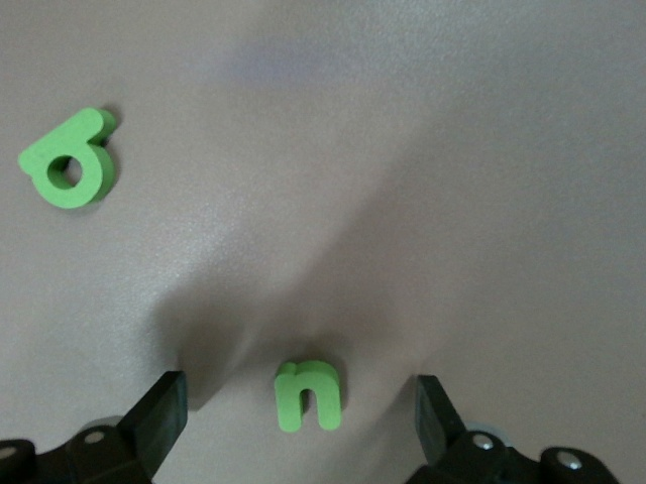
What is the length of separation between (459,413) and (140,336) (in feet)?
0.409

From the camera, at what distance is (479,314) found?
142mm

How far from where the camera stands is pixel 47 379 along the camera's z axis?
0.148 metres

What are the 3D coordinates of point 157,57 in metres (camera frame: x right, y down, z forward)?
(-0.055, -0.061, 0.127)

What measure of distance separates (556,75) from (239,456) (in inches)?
7.07

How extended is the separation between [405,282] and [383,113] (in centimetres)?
5.9

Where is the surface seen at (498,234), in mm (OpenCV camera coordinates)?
(60, -4, 137)

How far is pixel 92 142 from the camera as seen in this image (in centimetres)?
12.7

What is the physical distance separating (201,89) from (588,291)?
153 mm

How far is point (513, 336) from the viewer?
0.472 feet

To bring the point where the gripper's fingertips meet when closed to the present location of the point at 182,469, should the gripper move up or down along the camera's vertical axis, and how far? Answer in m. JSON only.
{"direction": "down", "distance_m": 0.027}

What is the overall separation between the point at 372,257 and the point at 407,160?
0.035m

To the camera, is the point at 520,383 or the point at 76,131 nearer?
the point at 76,131

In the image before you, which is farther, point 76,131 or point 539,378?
point 539,378

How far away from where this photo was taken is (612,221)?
136mm

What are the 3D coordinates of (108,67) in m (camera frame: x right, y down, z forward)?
(-0.071, -0.059, 0.127)

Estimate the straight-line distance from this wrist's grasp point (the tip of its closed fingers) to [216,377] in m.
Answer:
0.037

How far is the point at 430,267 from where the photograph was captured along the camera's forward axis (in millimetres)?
139

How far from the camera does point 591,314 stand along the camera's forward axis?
142mm

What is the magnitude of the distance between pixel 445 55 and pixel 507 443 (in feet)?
0.473

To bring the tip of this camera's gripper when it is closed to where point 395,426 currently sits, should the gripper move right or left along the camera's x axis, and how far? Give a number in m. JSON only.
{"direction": "right", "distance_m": 0.037}

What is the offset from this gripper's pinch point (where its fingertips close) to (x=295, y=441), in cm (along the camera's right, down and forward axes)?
(-0.2, 1.4, -1.1)

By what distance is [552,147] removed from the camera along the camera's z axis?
131mm

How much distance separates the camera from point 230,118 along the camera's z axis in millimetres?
130

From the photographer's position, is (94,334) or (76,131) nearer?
(76,131)
